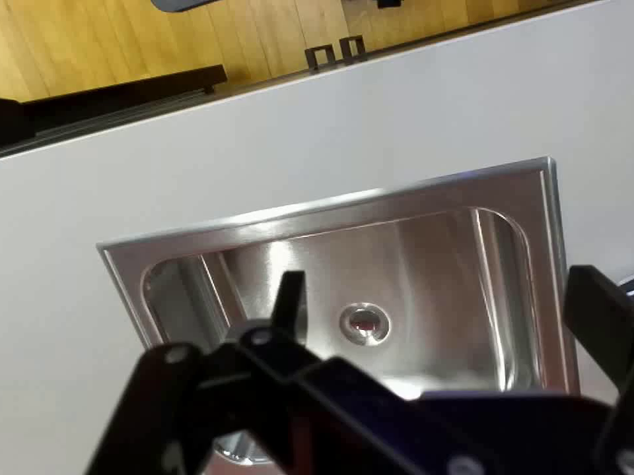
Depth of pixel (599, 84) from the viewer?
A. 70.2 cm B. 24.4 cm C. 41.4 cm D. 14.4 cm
C. 41.4 cm
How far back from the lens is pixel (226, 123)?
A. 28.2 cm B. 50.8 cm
B. 50.8 cm
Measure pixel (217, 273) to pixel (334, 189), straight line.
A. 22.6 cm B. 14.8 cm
A. 22.6 cm
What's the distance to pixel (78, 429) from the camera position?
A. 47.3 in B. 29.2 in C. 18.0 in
B. 29.2 in
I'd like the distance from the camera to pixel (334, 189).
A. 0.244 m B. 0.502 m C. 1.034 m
B. 0.502 m
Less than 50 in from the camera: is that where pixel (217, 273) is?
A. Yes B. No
A. Yes
